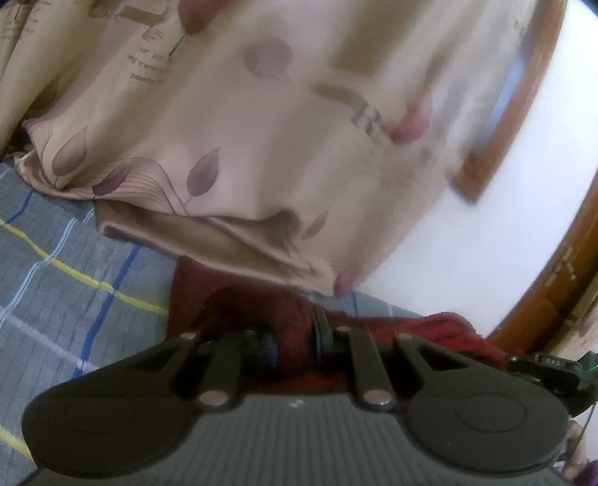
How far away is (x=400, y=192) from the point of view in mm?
535

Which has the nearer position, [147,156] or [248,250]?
[147,156]

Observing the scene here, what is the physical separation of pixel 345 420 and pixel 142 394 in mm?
49

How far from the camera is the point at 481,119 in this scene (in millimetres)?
450

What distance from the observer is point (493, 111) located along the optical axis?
0.441 m

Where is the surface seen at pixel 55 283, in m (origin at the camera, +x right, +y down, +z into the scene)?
(-0.254, 0.037, 0.216)

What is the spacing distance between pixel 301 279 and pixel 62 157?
0.476 metres

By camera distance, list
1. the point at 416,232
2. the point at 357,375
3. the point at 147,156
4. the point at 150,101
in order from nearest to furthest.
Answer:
the point at 357,375 → the point at 150,101 → the point at 147,156 → the point at 416,232

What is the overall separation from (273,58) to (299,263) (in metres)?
0.383

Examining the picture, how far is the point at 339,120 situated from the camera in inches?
17.03

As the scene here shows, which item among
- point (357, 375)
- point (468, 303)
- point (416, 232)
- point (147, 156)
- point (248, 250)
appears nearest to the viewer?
point (357, 375)

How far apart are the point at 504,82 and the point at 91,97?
808 mm

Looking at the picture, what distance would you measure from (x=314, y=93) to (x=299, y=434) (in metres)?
0.499

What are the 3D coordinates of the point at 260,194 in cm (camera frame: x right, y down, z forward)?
(-5.8, -9.6, 48.8)

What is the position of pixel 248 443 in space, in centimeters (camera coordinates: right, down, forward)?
(-0.9, 3.8, 4.4)

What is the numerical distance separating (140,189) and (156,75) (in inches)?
7.20

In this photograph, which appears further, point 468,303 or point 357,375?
point 468,303

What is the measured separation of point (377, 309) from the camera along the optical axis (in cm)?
56.6

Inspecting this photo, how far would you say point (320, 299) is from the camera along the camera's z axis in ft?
1.679

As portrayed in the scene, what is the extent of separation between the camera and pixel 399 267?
2.124 ft

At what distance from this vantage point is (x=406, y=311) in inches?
24.49

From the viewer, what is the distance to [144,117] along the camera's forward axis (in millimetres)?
310

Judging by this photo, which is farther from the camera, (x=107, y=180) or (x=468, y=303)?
(x=468, y=303)
